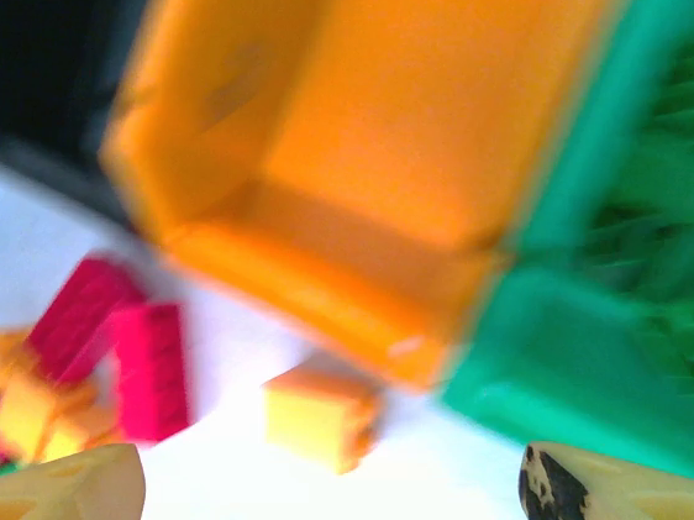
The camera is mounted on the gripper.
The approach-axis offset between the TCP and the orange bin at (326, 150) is 0.146 m.
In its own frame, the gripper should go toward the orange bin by 0.001 m to the left and 0.033 m up.
